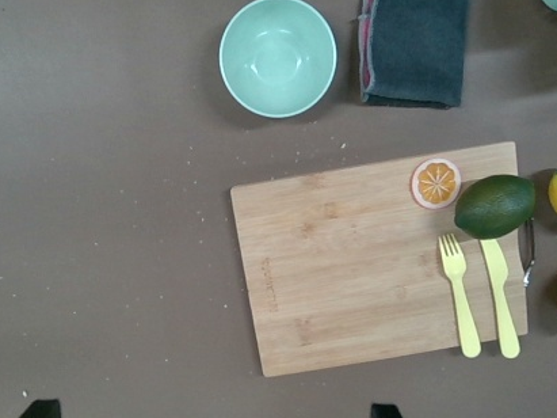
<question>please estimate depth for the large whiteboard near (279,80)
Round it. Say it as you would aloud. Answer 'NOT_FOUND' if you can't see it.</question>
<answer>NOT_FOUND</answer>
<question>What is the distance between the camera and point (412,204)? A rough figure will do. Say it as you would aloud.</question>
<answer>six hundred eleven millimetres</answer>
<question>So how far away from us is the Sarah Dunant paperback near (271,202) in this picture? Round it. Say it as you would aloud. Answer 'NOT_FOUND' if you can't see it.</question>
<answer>NOT_FOUND</answer>
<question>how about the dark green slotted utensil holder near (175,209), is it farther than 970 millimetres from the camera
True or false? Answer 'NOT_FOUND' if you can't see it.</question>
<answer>NOT_FOUND</answer>
